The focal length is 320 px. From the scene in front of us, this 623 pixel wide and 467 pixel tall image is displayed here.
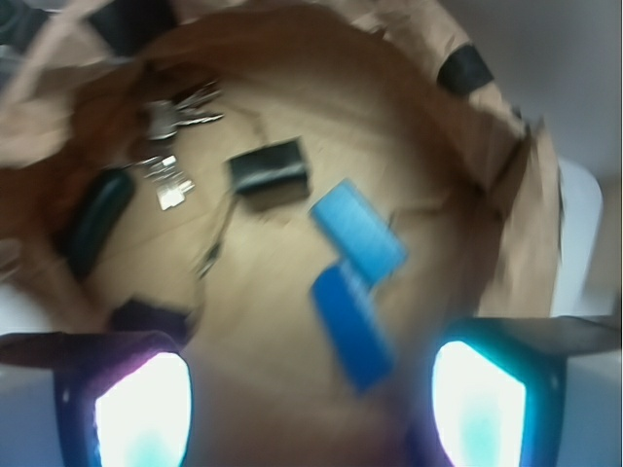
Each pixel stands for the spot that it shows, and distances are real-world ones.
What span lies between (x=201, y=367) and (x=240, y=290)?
0.058m

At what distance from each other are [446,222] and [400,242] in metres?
0.034

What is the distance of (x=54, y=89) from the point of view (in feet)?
0.440

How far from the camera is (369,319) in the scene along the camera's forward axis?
0.207m

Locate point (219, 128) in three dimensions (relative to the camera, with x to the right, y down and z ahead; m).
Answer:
(-0.056, -0.081, 0.235)

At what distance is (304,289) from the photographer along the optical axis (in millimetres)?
219

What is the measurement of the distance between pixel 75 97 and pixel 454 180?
23.0 centimetres

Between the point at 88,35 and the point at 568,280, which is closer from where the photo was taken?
the point at 88,35

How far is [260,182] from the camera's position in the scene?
0.185 metres

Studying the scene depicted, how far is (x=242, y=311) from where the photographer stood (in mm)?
220

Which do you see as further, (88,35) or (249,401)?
(249,401)

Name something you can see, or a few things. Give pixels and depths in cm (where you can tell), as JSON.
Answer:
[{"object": "small black roll", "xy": [269, 168], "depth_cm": 18.5}, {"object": "paper bowl", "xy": [486, 125]}]

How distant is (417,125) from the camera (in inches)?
8.60

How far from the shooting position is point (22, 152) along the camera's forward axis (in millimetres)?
123

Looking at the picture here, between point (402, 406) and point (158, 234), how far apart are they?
20.3 cm

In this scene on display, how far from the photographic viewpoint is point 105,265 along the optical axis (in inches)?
8.80

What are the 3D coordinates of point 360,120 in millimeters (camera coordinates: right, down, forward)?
(46, -85, 228)
